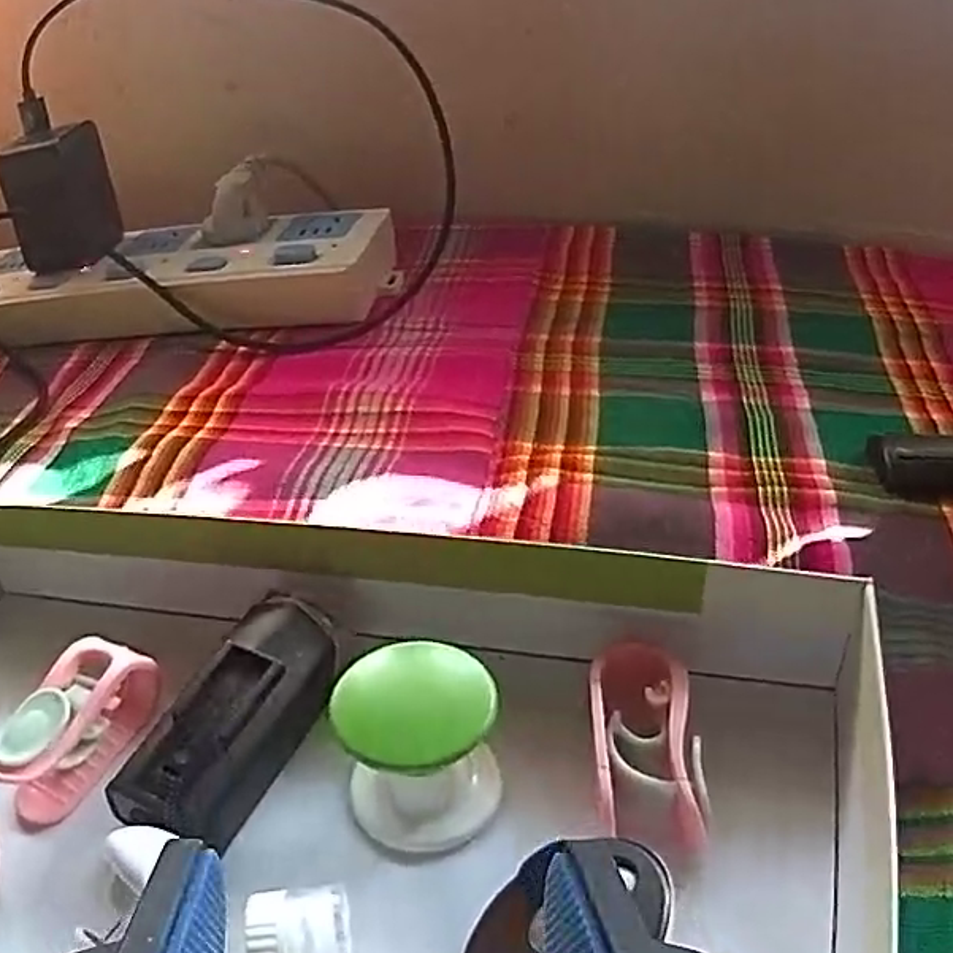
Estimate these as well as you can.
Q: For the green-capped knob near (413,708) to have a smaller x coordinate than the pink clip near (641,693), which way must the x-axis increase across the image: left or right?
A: Right
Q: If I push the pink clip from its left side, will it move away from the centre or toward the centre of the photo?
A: Away from the centre
